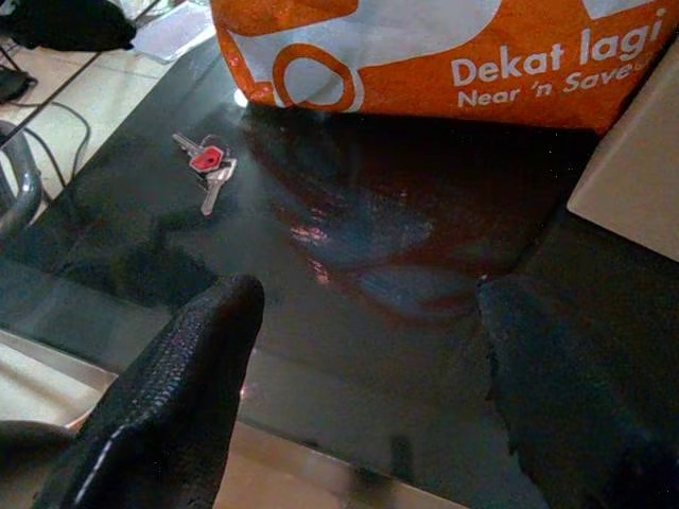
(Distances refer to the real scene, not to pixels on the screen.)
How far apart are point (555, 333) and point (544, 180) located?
0.703ft

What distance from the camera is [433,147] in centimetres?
27.7

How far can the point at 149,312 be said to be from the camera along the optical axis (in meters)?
0.230

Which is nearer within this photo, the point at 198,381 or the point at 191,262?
the point at 198,381

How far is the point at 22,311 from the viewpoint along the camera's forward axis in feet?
0.772

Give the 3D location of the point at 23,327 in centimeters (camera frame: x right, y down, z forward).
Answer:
(-17.2, 4.2, 23.1)

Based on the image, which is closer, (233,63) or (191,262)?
(191,262)

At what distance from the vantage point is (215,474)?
0.072 metres

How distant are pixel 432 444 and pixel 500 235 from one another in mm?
120

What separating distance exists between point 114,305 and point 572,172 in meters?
0.280

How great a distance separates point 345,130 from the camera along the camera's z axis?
0.290 meters

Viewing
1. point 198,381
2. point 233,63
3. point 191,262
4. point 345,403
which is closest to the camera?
point 198,381

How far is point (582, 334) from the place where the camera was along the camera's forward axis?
0.071 metres

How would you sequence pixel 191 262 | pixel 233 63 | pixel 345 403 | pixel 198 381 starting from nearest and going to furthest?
pixel 198 381 < pixel 345 403 < pixel 191 262 < pixel 233 63

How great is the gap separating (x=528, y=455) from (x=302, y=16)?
0.829 ft

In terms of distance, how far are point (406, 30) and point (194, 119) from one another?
16.0cm

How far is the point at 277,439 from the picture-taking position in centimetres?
20.1

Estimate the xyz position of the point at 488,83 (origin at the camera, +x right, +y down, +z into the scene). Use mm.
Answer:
(89, -99, 249)

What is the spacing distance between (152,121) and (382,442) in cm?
26.3

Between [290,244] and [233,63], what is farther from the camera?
[233,63]

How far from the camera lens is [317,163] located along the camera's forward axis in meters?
0.277

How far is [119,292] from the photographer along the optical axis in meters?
0.237

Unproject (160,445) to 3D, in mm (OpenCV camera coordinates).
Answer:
(-24, 27, 57)
